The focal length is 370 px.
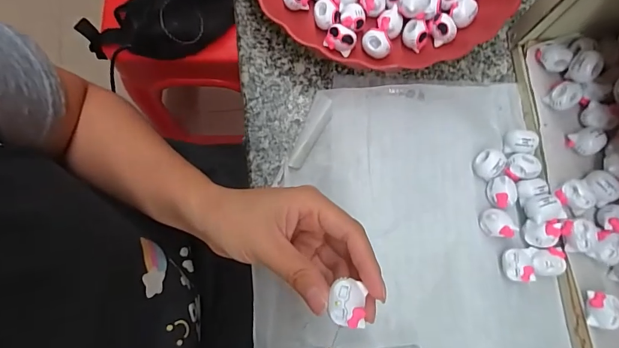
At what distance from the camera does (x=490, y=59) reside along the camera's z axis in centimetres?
33.0

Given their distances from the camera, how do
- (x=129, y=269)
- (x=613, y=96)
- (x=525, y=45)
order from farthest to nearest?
(x=525, y=45) → (x=613, y=96) → (x=129, y=269)

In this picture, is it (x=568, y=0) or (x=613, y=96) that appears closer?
(x=568, y=0)

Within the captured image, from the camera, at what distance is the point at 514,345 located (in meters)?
0.28

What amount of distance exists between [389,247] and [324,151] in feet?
0.31

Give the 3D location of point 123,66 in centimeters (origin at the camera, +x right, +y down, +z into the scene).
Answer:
(-30.4, -17.6, 62.1)

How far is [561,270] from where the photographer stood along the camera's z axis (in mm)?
274

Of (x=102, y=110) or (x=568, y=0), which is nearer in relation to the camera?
(x=568, y=0)

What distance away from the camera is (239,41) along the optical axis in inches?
13.27

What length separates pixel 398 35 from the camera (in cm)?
32.7

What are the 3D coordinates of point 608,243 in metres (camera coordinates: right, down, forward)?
(0.222, 0.051, 0.266)

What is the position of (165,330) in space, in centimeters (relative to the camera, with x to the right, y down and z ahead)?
(-9.9, 10.8, 26.2)

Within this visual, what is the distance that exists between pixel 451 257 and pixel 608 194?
4.91 inches

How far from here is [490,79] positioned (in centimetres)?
32.6

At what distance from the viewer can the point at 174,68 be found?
2.083ft

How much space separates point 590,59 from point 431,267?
205 millimetres

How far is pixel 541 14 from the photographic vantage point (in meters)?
0.28

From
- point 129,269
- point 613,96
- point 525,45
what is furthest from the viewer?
point 525,45

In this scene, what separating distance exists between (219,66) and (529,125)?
0.49 m

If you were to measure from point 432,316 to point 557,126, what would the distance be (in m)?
0.19

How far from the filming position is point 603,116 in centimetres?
28.4

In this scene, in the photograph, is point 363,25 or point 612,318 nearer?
point 612,318

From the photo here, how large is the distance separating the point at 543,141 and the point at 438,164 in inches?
3.48
